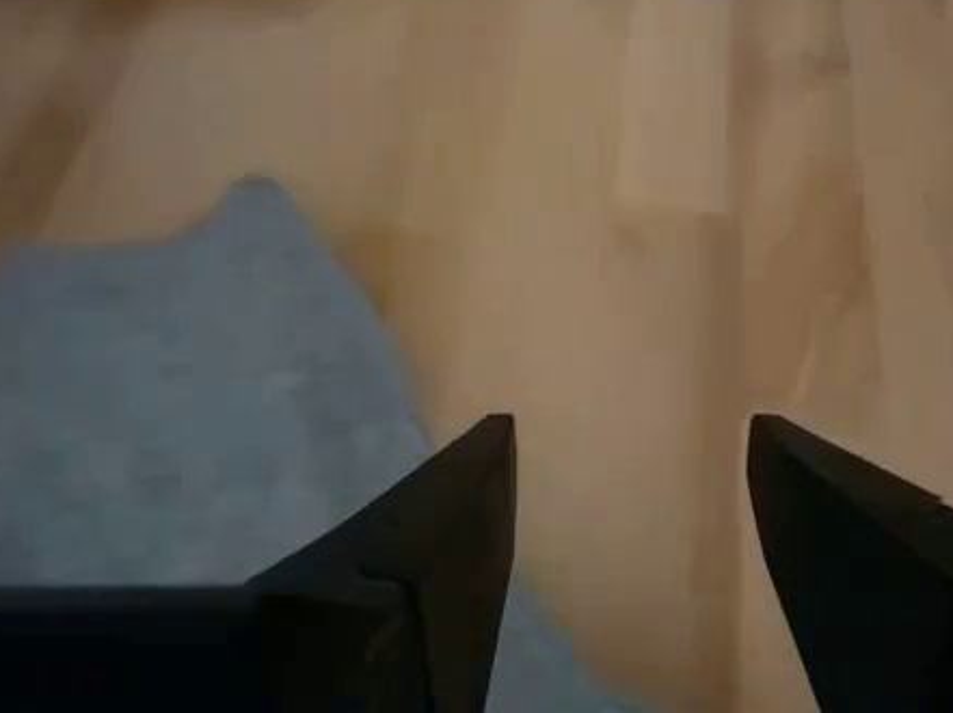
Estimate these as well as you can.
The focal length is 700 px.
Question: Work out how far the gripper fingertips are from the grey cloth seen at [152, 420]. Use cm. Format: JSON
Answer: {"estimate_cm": 18.2}

